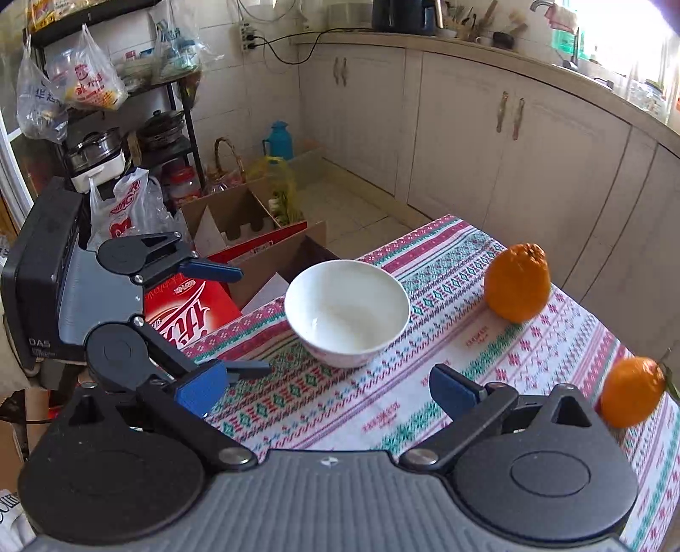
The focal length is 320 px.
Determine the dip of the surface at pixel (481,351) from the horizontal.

0 degrees.

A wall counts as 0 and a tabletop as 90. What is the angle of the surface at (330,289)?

36 degrees.

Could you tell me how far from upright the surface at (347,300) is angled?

33 degrees.

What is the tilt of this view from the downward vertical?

45 degrees.

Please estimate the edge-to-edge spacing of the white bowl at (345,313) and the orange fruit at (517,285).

0.106 m.

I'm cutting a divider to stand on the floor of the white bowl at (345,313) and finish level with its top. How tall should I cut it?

0.053 m.

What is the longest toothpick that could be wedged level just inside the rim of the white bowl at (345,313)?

0.103 m.

